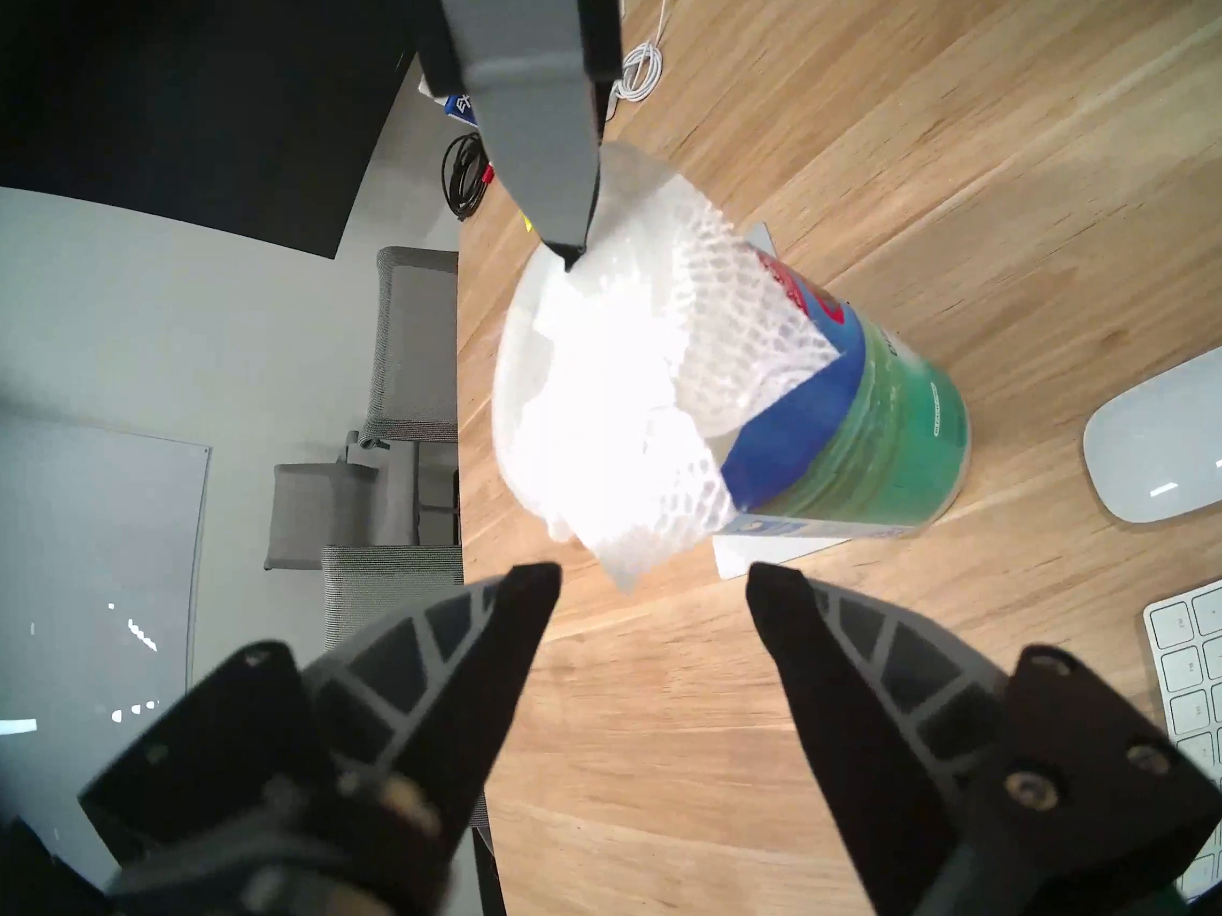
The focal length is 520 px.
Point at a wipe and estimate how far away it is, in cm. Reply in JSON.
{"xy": [638, 361], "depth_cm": 12.5}
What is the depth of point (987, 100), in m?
0.269
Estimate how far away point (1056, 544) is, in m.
0.221
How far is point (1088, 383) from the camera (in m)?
0.219
